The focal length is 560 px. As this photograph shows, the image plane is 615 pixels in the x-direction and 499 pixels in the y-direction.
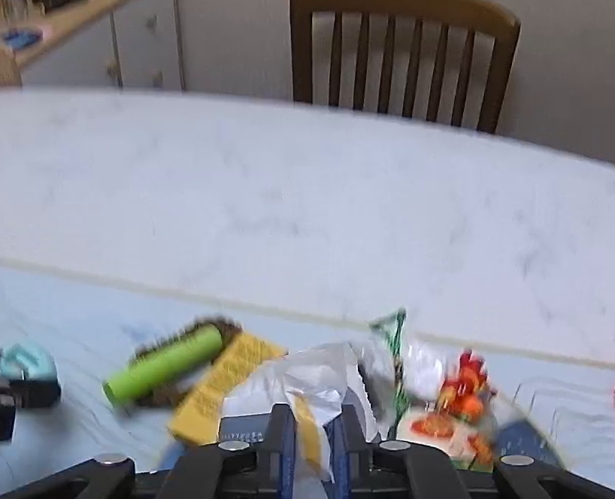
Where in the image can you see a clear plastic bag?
(314, 385)

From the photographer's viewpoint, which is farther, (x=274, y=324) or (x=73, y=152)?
(x=73, y=152)

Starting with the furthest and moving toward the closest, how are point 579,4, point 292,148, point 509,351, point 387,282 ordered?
1. point 579,4
2. point 292,148
3. point 387,282
4. point 509,351

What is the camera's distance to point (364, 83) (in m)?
1.15

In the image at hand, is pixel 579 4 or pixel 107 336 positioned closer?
pixel 107 336

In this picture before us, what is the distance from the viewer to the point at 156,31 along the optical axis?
111.5 centimetres

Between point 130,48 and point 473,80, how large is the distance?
690 mm

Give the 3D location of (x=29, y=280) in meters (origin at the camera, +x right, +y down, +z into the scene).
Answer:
(-0.217, 0.022, 0.402)

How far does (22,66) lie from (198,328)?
577 millimetres

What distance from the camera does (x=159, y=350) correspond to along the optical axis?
0.33 m

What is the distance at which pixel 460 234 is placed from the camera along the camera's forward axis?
0.45 metres

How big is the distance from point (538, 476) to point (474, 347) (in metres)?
0.29

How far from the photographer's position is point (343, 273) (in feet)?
1.36

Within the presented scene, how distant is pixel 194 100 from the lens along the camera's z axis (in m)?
0.63

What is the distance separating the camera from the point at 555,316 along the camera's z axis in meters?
0.38

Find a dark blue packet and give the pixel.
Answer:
[243,430]

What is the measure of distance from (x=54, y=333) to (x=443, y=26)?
37.47 inches

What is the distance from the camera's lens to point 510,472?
0.274 feet

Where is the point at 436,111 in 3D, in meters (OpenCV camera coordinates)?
(0.271, -0.293, 1.145)
